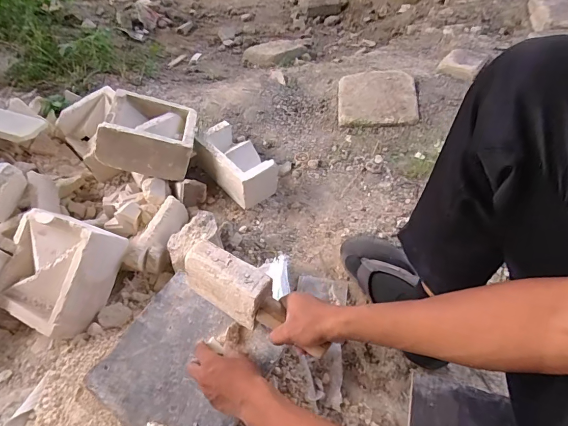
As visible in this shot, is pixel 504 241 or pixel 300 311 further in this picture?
pixel 300 311

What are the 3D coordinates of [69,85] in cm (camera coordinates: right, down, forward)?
(-68.0, -40.2, 114.5)

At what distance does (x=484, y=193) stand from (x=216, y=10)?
1.96 m

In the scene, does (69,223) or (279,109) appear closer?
(69,223)

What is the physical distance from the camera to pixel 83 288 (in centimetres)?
67.2

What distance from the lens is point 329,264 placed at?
0.79 meters

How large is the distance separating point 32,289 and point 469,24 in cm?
152.9

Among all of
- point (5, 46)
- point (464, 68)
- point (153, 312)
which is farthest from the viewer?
point (5, 46)

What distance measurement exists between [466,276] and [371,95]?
0.65 meters

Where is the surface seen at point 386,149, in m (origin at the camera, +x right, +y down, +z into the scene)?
(0.256, -0.161, 0.966)

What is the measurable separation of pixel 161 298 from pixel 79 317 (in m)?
0.17

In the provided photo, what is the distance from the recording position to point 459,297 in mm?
418

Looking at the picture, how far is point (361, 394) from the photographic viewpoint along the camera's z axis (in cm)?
63.7

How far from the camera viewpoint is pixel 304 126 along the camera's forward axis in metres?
1.04

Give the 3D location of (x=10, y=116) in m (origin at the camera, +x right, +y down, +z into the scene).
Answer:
(-0.711, -0.250, 0.929)

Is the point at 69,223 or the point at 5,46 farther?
the point at 5,46

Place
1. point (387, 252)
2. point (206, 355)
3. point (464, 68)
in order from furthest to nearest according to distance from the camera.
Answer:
point (464, 68) → point (387, 252) → point (206, 355)

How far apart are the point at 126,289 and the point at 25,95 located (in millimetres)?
852

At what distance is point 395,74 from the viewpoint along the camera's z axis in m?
1.05

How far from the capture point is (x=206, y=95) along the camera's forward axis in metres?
1.14

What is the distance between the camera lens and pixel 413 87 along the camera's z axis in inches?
41.00

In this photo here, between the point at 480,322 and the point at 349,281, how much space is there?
0.38 metres

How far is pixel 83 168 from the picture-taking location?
3.121ft
